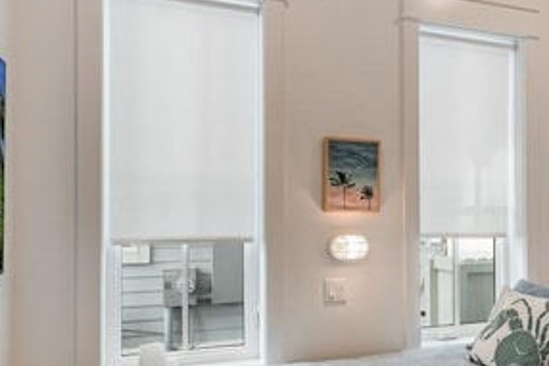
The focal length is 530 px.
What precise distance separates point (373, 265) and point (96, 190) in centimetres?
135

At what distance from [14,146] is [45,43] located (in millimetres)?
450

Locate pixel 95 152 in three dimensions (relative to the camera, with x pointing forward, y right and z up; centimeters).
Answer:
(236, -74, 13)

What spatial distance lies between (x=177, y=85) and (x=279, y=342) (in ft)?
4.24

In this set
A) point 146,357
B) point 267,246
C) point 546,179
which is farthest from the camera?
point 546,179

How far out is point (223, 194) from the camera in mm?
2537

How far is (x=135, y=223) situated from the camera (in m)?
2.43

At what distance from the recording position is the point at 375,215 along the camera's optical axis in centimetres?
267

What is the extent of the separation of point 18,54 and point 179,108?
660mm

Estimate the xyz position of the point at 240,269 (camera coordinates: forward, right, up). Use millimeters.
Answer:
(2630, -151, -430)

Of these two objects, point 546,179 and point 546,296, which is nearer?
point 546,296

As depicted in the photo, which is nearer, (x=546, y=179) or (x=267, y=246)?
(x=267, y=246)

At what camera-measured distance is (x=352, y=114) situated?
2.67m

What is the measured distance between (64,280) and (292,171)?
3.60 ft

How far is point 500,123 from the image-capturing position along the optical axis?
9.78 ft

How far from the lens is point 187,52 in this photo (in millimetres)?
2527

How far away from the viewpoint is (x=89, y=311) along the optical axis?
2336mm

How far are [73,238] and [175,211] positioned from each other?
43 centimetres

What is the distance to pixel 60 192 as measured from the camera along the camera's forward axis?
2337 millimetres

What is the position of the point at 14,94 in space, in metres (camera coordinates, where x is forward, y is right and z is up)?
(2.30, -1.04, 0.35)

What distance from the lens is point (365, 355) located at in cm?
261

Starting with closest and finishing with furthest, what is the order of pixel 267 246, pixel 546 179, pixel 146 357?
pixel 146 357 < pixel 267 246 < pixel 546 179
